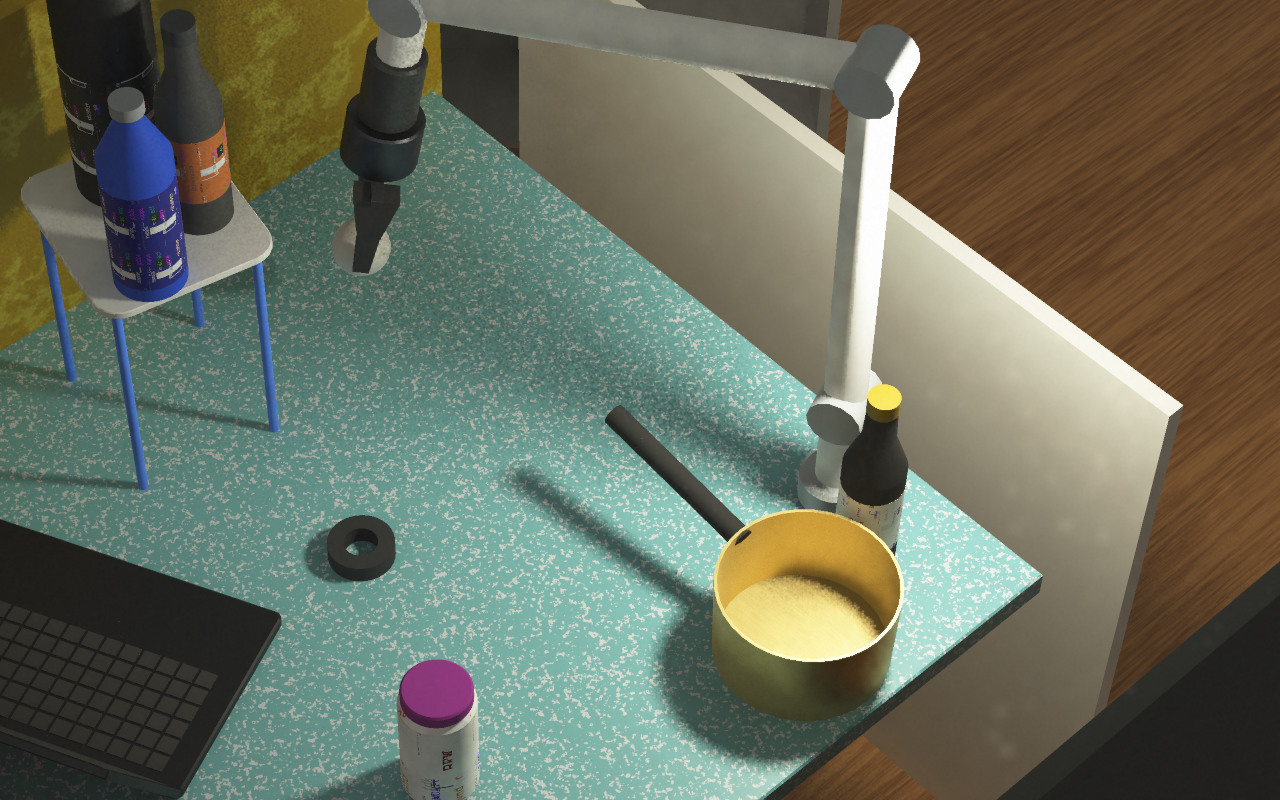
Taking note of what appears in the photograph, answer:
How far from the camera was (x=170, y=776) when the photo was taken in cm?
258.8

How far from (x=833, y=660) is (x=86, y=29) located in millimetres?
841

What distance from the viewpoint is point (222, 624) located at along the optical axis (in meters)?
2.695

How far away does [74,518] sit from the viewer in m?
2.785

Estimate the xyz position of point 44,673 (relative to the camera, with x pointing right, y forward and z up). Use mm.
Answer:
(-534, 2655, -245)

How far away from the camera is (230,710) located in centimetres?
264.2

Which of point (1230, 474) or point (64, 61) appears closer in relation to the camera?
point (64, 61)

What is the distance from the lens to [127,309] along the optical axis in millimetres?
2607

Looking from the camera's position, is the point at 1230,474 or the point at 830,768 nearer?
the point at 830,768

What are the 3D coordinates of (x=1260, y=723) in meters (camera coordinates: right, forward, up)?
(0.500, 2.389, -0.261)

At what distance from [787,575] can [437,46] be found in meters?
0.744

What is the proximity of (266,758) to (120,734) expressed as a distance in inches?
5.13

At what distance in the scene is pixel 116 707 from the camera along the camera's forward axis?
2632mm

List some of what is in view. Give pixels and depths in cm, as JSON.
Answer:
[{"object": "bottle", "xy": [193, 128], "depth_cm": 256.7}]

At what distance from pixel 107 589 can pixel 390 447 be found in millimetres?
310

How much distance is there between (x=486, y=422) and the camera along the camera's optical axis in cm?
287.5

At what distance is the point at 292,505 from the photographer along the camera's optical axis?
9.194ft

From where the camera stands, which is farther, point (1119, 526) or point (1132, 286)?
point (1132, 286)
